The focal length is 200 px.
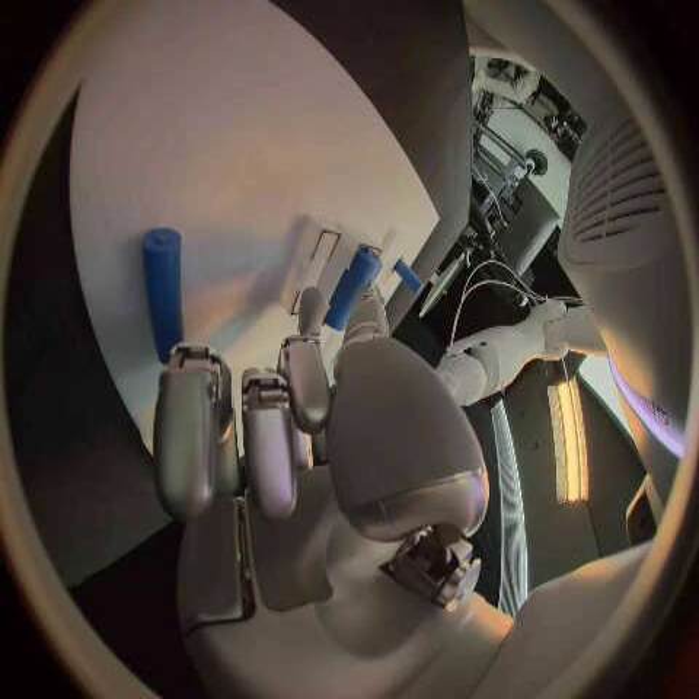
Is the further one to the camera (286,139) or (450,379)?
(450,379)

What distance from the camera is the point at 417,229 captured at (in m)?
0.239

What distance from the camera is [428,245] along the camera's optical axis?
1.124ft

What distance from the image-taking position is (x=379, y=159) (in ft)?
0.361

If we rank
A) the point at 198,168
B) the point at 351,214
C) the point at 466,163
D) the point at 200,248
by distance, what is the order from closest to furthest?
the point at 198,168 → the point at 200,248 → the point at 351,214 → the point at 466,163

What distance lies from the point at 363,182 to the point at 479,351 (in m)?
0.360

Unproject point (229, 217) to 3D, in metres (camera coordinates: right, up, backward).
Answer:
(-0.051, 0.047, -0.071)

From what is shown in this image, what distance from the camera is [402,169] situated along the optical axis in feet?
0.438

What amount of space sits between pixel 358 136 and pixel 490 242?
2.463 ft

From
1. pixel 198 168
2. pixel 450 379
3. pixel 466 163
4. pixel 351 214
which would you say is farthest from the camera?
pixel 450 379

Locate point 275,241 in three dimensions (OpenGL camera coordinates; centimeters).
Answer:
(-3.8, 4.8, -10.0)

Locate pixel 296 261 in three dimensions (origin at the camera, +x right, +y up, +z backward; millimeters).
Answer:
(-31, 45, -120)

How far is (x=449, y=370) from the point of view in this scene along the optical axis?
0.336m

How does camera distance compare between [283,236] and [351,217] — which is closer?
[283,236]

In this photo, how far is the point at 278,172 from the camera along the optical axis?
7.4cm

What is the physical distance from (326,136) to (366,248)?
7.0 centimetres

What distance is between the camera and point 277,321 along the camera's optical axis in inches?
5.80

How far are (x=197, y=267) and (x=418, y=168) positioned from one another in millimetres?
189

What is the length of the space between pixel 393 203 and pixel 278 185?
0.120m

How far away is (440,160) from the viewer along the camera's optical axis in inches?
6.53

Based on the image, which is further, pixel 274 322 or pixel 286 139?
pixel 274 322

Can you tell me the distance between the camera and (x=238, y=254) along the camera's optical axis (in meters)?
0.087

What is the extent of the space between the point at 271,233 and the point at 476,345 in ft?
1.341
